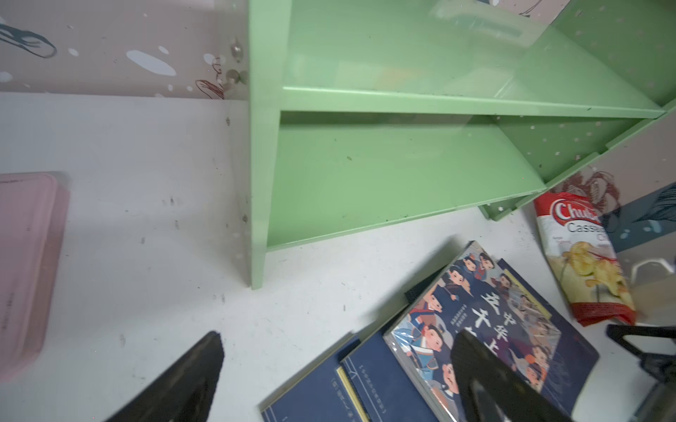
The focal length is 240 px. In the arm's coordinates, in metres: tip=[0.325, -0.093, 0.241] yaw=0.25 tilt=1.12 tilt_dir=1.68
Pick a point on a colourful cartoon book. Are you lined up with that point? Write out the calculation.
Colourful cartoon book: at (477, 299)
Going straight down, the gripper lands at: (278, 375)
Gap right in the image: about 0.275 m
Gap up in the image: about 0.088 m
Image right, in the arm's axes = (cos(yaw), sin(yaw)) = (cos(0.25), sin(0.25)) = (0.969, 0.247)
Image up, in the arm's axes = (-sin(yaw), cos(yaw)) = (-0.247, 0.969)
Move = gap right * image right + gap up * image up = 0.275 * (0.969, 0.247) + 0.088 * (-0.247, 0.969) = (0.245, 0.153) m
New position = tip + move = (0.325, -0.093) + (0.245, 0.153) = (0.570, 0.060) m
Distance to move = sqrt(0.245^2 + 0.153^2) = 0.289 m
Lined up (within 0.02 m)? 0.289 >= 0.02, so no
